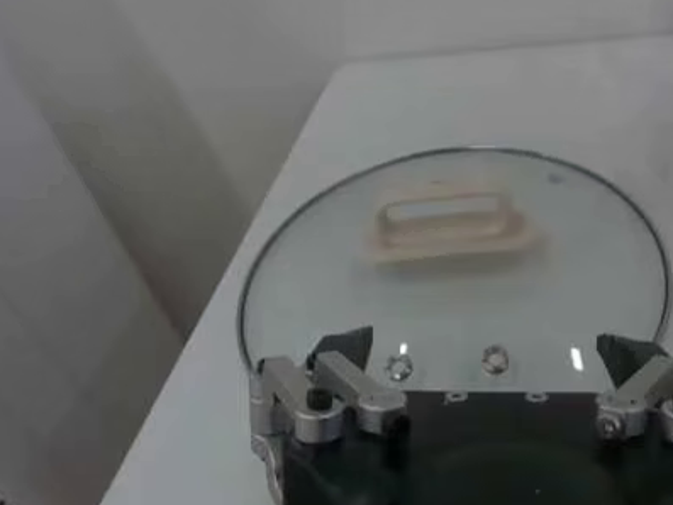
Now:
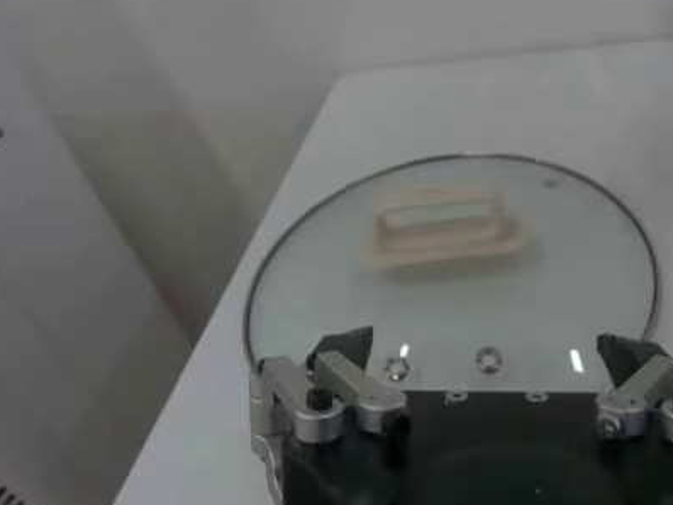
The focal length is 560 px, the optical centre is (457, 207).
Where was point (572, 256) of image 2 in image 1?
[579, 254]
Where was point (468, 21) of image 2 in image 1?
[471, 13]
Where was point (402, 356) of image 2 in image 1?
[403, 355]
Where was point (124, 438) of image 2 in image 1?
[111, 436]
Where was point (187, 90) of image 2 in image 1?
[181, 80]
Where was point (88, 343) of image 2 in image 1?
[76, 338]
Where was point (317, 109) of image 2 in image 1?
[315, 101]
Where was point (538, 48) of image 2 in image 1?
[541, 42]
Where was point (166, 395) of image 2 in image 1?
[156, 393]
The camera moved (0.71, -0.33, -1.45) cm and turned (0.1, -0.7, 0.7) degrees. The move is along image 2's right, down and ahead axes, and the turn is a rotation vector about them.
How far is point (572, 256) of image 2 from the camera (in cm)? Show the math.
Match in image 1: (579, 254)
Lens distortion: small
Corrected for the turn = (579, 254) rotated by (-0.1, 0.7, -0.7) degrees = (587, 254)
Parallax in x = 587 - 572 = 15 px
Pixels from centre = 587 - 457 = 130 px
Depth = (focal length × move right - pixels from centre × move ahead) / parallax = (560 × 0.71 - 130 × (-1.45)) / 15 = (397.6 - (-188.5)) / 15 = 586.1 / 15 = 39.1 cm
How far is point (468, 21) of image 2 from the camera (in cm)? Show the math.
Match in image 1: (471, 13)
Lens distortion: small
Corrected for the turn = (471, 13) rotated by (-0.1, 0.7, -0.7) degrees = (475, 14)
Parallax in x = 475 - 468 = 7 px, too small to triangulate
Depth ≈ 65.8 cm
